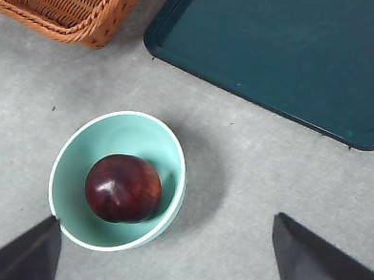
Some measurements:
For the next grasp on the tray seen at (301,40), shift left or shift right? That's right.
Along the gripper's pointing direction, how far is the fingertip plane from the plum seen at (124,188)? Roughly 199 millimetres.
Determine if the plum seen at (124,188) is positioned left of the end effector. Yes.
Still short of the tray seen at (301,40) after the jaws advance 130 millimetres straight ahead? Yes.
